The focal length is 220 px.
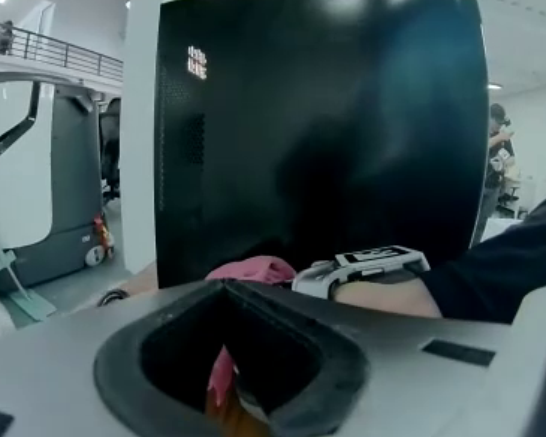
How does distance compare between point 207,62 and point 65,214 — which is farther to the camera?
point 65,214

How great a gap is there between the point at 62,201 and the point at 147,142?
563 millimetres

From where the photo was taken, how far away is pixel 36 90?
50.4 cm

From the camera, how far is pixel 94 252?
1100mm

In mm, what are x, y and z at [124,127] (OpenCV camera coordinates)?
(-772, -460, 947)

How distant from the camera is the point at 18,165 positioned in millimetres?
546

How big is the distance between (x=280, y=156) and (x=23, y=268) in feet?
4.41

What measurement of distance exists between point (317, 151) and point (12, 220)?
1270 millimetres

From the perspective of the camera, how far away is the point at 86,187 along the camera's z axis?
0.95 metres

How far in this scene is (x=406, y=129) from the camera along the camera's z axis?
0.674 feet

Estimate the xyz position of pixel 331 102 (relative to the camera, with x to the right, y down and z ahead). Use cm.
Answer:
(6.2, -11.1, 20.6)

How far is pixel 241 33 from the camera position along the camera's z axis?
187 millimetres

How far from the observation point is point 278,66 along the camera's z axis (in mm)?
198

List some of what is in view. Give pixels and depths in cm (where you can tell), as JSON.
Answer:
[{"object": "fridge", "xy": [319, 121], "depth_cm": 21.4}, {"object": "cloth", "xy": [250, 271]}]

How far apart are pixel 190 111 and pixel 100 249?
1352 millimetres

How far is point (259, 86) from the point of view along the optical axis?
0.679 ft

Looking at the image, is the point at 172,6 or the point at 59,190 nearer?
the point at 172,6
